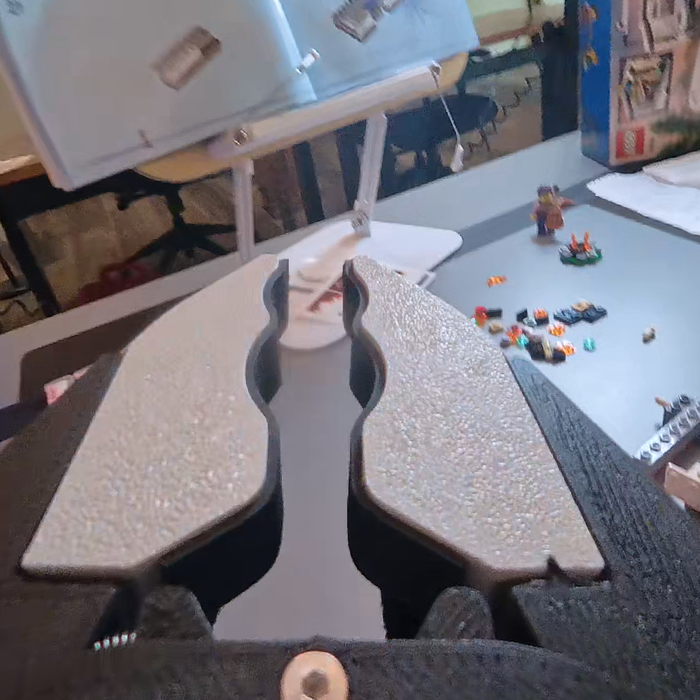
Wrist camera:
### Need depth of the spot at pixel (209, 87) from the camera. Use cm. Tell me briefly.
The spot at pixel (209, 87) sits 34.4 cm from the camera.

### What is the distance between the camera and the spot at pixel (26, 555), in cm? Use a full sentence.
The spot at pixel (26, 555) is at a depth of 6.4 cm.

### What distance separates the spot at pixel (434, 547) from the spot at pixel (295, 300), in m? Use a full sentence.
The vector from the spot at pixel (434, 547) to the spot at pixel (295, 300) has a length of 0.429 m.

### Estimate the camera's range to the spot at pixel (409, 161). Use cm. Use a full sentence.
From where the picture was taken, the spot at pixel (409, 161) is about 260.2 cm away.

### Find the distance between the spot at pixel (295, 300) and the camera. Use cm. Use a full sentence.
The z-distance from the camera to the spot at pixel (295, 300) is 48.8 cm.

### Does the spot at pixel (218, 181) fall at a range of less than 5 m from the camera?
yes

